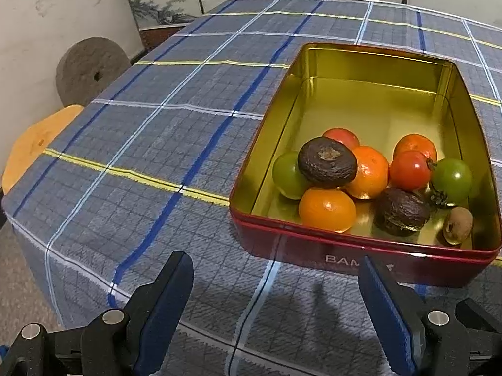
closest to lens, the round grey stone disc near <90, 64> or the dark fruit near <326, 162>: the dark fruit
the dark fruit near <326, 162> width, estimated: 4 centimeters
